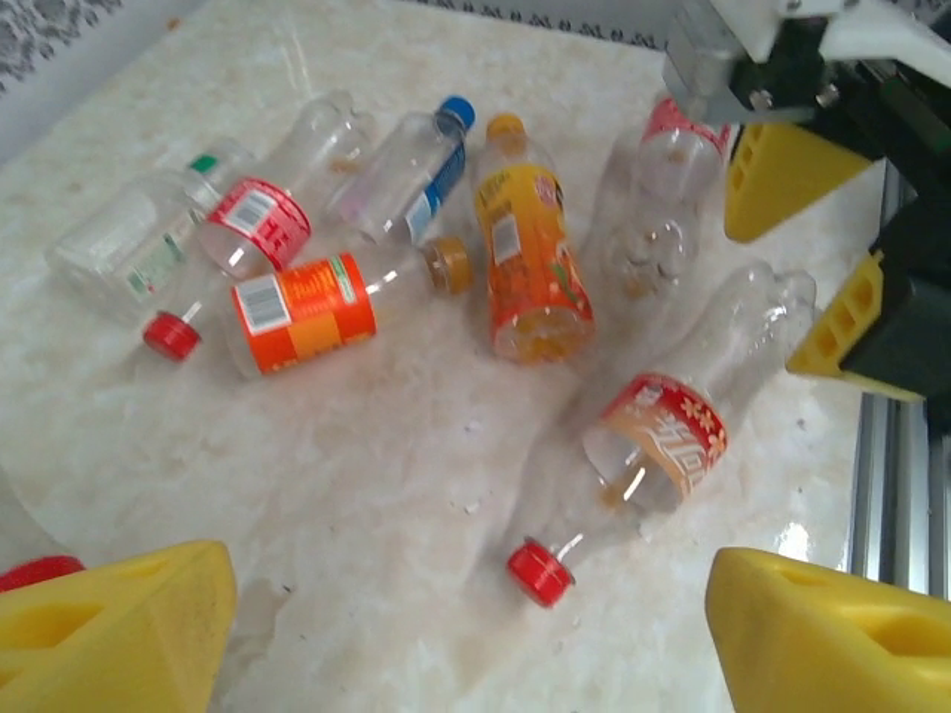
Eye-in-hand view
With the camera unmoved, the horizontal direction the pink-labelled bottle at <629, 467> must move in to be centred is left.
In camera directions, the pink-labelled bottle at <629, 467> must be moved to the red cap at <543, 578> by 4.6 centimeters left, 4.8 centimeters down and 2.1 centimeters back.
